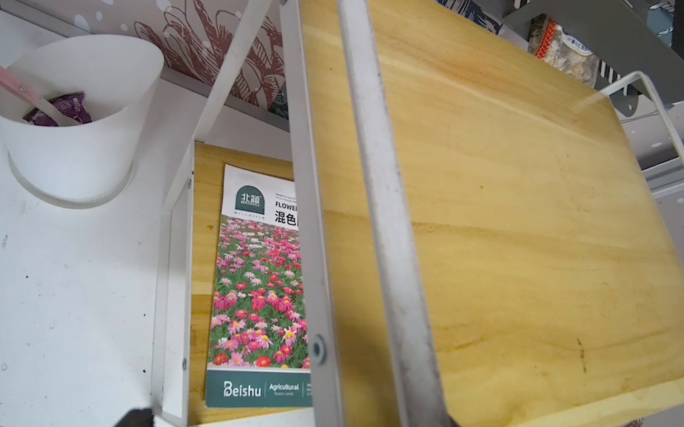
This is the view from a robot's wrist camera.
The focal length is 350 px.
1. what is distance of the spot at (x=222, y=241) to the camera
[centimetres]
26.8 centimeters
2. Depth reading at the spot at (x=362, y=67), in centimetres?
10.2 centimeters
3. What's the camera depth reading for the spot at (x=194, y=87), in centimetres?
50.3 centimeters
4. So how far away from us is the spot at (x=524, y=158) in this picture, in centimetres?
21.3 centimeters
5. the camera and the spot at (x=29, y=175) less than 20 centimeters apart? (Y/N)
N
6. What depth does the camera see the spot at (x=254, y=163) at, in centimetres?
31.6 centimeters
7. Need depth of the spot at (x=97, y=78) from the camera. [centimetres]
32.4 centimeters
